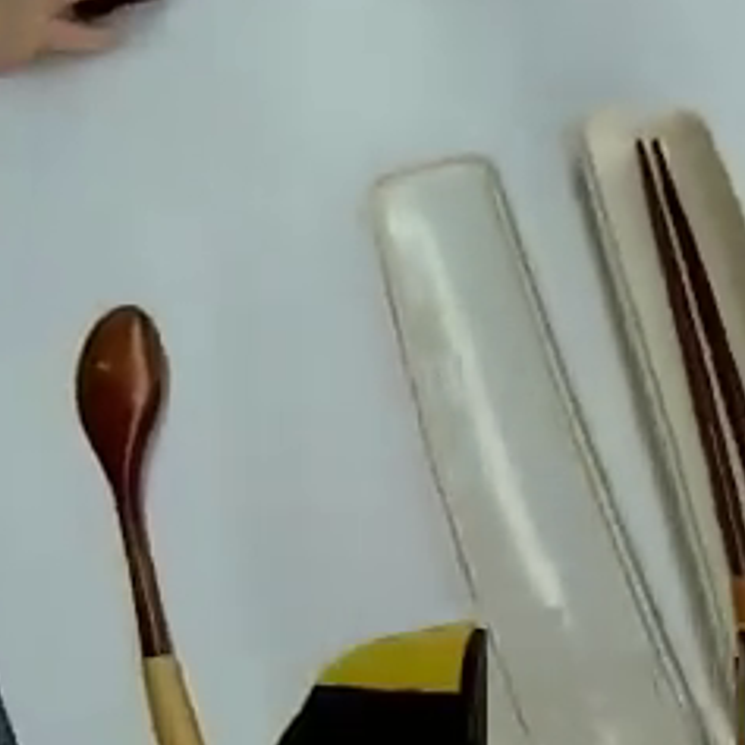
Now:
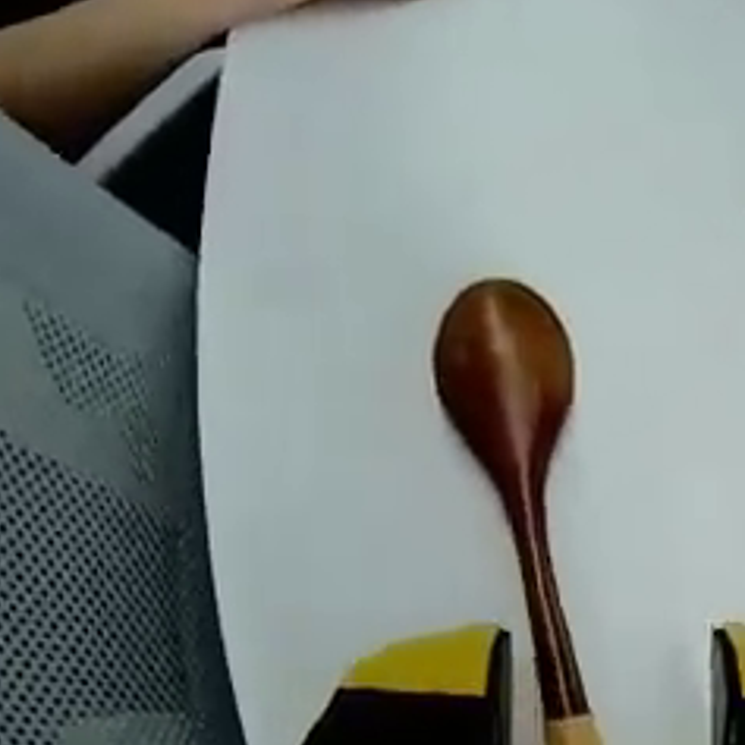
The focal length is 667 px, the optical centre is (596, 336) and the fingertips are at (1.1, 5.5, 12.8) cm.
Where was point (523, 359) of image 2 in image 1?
[122, 375]
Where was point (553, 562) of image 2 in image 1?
[147, 538]
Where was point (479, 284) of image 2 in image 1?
[111, 312]
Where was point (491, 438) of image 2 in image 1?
[102, 441]
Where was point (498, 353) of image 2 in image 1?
[106, 372]
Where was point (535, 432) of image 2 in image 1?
[131, 434]
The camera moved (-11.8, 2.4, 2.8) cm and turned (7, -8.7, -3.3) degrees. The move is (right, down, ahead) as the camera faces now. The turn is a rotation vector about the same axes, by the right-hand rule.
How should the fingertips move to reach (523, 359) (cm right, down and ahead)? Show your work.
Match in image 1: (122, 375)
Lens distortion: too large to triangulate
Depth by eye ≈ 18.6 cm
Right of the camera = (x - centre x) · depth / focal length = (523 - 596) · 18.6 / 667 = -2.0 cm
Down from the camera = (y - centre y) · depth / focal length = (359 - 336) · 18.6 / 667 = 0.6 cm
Offset = (right, down, depth) - fingertips = (-2.0, 0.6, 18.6) - (1.1, 5.5, 12.8) = (-3.1, -4.9, 5.8) cm
Between the fingers? no
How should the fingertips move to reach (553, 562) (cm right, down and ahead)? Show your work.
Match in image 1: (147, 538)
Lens distortion: too large to triangulate
Depth by eye ≈ 16.7 cm
Right of the camera ≈ -1.1 cm
Down from the camera ≈ 5.9 cm
Offset = (right, down, depth) - fingertips = (-1.1, 5.9, 16.7) - (1.1, 5.5, 12.8) = (-2.2, 0.4, 3.9) cm
Between the fingers? no
